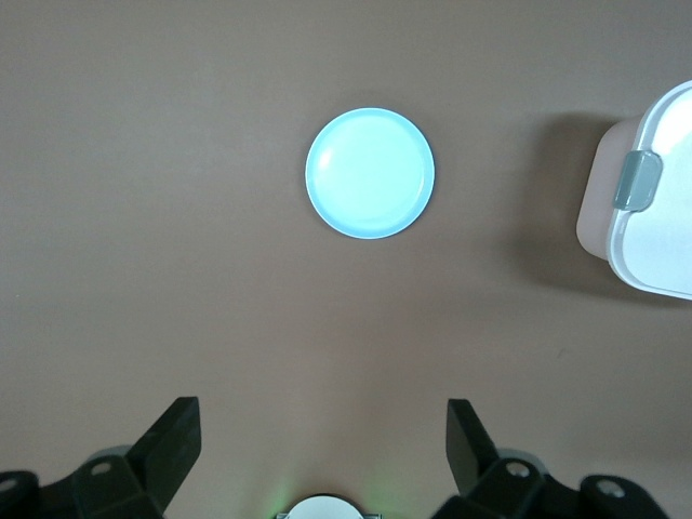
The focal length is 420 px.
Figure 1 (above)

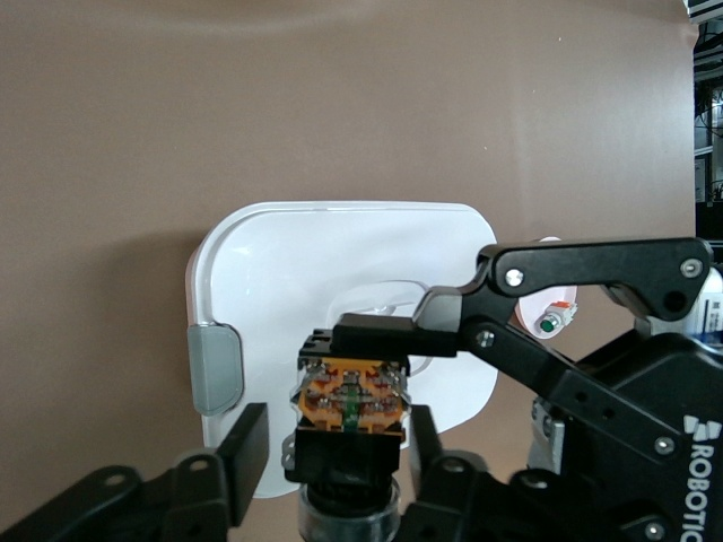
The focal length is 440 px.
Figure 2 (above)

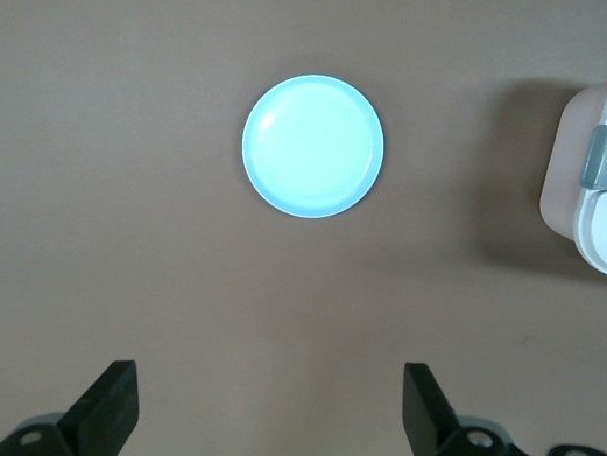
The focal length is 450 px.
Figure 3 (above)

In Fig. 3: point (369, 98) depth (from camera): 23.5in
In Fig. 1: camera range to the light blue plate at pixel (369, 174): 24.2in
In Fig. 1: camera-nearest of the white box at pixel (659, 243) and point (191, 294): the white box at pixel (659, 243)
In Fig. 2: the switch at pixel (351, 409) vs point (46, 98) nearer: the switch at pixel (351, 409)
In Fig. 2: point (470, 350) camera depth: 6.6in
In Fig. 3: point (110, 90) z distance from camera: 23.6in
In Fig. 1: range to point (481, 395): 26.9in
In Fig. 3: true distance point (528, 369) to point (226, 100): 22.8in
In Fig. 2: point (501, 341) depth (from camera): 6.5in
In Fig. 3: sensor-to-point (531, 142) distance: 23.8in
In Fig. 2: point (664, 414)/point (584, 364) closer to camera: point (664, 414)
